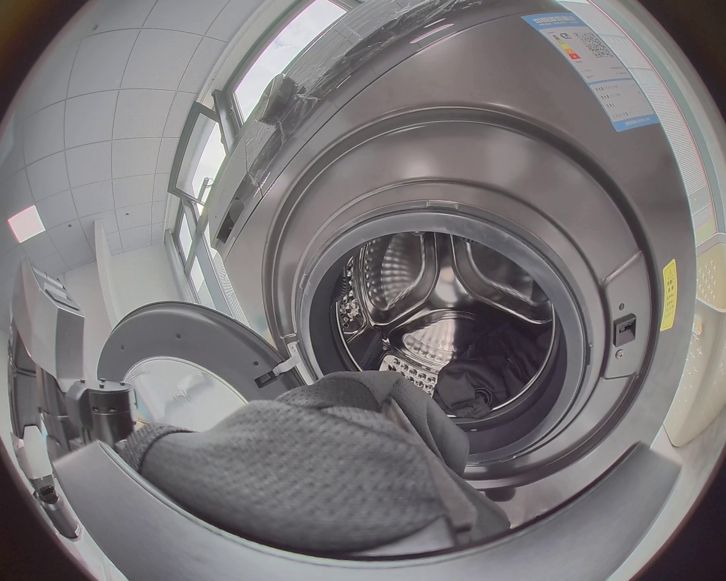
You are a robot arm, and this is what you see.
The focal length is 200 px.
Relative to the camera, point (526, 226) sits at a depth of 105mm.
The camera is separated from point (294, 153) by 167mm.
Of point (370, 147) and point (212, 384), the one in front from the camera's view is point (370, 147).
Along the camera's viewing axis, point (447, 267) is 402mm out.
